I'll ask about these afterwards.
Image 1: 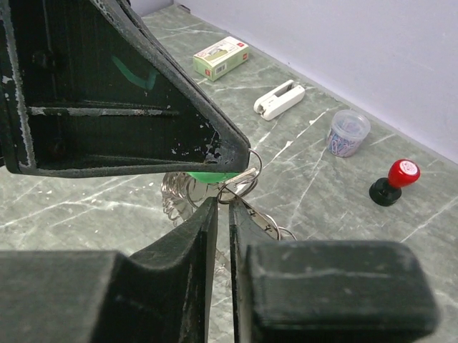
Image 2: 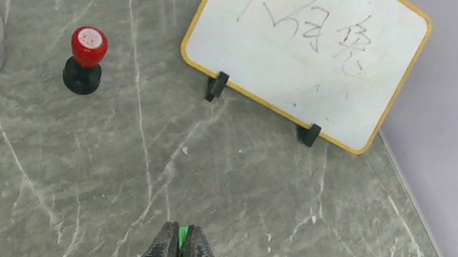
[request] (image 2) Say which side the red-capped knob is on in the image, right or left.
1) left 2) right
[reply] 1
